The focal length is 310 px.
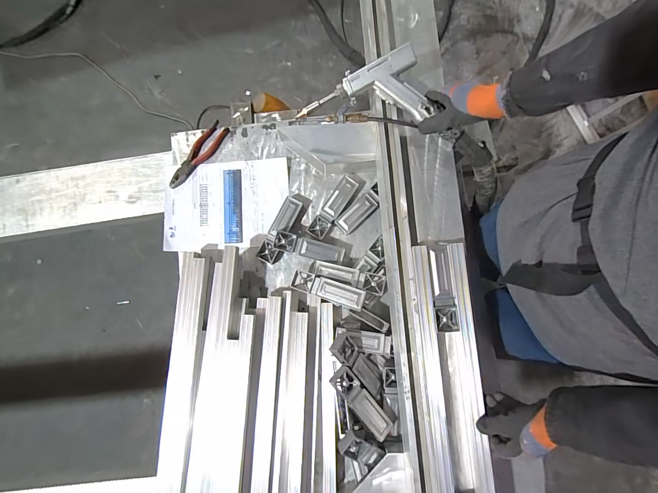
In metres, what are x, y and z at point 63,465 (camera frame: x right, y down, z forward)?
(-0.976, 0.805, 1.139)

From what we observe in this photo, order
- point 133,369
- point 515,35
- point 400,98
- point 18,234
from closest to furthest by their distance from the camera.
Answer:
point 400,98, point 18,234, point 133,369, point 515,35

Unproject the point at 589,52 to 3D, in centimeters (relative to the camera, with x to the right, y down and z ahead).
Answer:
(32.7, -24.4, 38.9)

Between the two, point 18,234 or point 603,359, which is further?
point 18,234

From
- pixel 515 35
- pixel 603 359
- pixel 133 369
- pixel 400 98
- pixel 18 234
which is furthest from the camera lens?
pixel 515 35

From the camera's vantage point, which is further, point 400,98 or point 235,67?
point 235,67

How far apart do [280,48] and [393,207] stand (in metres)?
1.232

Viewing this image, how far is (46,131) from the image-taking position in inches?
54.89

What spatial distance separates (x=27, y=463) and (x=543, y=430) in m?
1.679

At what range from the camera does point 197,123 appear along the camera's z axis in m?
1.417

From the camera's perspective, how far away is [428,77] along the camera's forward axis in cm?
62.7

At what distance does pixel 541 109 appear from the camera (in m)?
0.468

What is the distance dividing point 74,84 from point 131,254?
87.2 cm

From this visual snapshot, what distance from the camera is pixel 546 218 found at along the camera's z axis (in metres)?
0.426

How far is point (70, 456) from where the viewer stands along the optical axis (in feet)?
3.785

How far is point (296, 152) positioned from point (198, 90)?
996 millimetres

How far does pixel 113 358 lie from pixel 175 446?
2.651ft

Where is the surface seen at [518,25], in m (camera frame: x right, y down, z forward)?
(0.862, -1.002, 1.404)

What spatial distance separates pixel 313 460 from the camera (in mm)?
655

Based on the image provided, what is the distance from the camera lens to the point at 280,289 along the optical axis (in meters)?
0.695

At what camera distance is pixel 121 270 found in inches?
50.01

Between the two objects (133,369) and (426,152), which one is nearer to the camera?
(426,152)

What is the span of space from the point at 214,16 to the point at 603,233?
1696 mm
